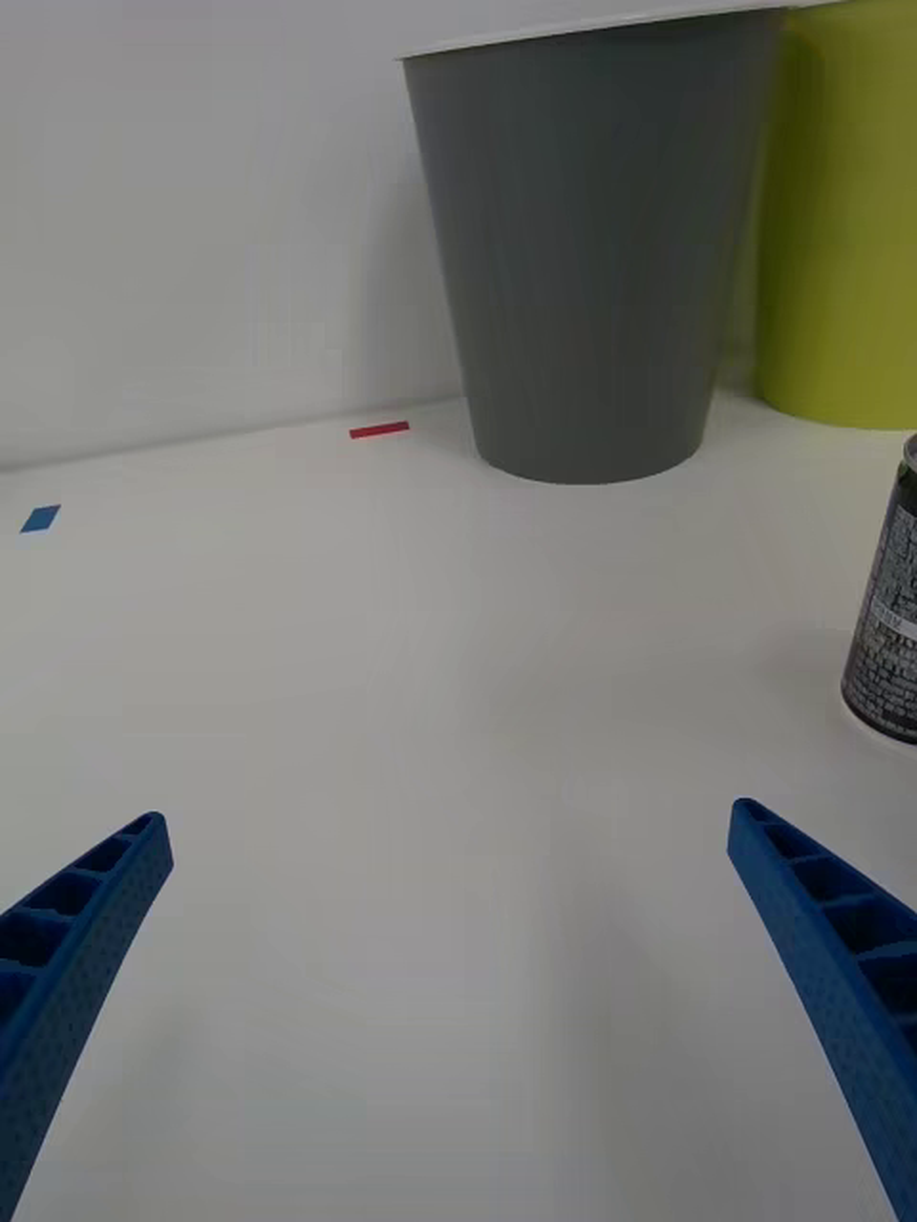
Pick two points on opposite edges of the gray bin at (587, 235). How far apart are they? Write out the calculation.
Actual size ≈ 22.7 cm
Edge pixels: (591, 32), (650, 473)
Size in pixels = √((650 - 591)² + (473 - 32)²) = 445 px
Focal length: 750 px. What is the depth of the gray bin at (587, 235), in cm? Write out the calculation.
Distance = focal length × actual size / size in pixels = 750 × 22.7 / 445 = 38.3 cm
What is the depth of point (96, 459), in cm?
58.1
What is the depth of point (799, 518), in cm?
40.8
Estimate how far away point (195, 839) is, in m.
0.270
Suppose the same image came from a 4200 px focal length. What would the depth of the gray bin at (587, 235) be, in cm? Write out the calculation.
Distance = focal length × actual size / size in pixels = 4200 × 22.7 / 445 = 214.2 cm
